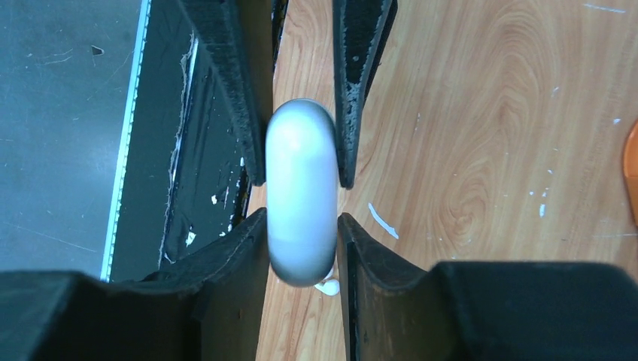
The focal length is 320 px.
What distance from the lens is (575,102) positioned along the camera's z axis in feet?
0.68

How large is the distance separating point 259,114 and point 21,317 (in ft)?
0.27

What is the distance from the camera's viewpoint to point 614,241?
20.5 cm

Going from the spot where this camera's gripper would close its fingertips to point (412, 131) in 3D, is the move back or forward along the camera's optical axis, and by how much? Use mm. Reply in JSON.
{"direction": "forward", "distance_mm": 85}

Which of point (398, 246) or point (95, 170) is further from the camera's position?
point (95, 170)

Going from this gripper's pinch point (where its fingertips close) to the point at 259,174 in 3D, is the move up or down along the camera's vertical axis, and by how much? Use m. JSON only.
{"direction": "up", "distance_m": 0.020}

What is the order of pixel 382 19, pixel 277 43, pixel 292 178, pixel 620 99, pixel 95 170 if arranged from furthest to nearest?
pixel 95 170 → pixel 277 43 → pixel 620 99 → pixel 292 178 → pixel 382 19

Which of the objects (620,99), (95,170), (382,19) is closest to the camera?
(382,19)

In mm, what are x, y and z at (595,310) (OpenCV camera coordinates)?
(27, 13, 31)

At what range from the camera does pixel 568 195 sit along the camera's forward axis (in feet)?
0.69

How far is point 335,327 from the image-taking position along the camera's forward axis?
0.26 metres

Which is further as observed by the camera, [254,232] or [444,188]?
[444,188]

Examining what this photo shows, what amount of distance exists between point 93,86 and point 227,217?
0.18 m

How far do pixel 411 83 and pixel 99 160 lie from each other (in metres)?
0.29

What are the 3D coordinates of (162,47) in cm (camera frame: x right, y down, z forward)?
(-13.4, -11.5, 28.2)

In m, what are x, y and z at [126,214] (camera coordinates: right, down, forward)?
(-0.178, 0.034, 0.303)

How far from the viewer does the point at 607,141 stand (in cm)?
20.3

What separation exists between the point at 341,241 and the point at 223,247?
0.04 m

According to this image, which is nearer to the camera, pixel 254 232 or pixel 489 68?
pixel 254 232

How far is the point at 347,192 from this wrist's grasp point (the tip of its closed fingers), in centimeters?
10.5

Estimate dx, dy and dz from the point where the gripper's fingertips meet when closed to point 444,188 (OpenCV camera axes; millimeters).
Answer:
(98, -11, 81)

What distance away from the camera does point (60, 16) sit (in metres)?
0.31

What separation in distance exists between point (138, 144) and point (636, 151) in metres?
0.37

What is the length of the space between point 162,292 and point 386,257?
0.06 meters

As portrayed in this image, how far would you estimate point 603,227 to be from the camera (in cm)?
20.6

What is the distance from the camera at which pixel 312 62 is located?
9.89 inches

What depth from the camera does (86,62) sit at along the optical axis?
1.002 feet
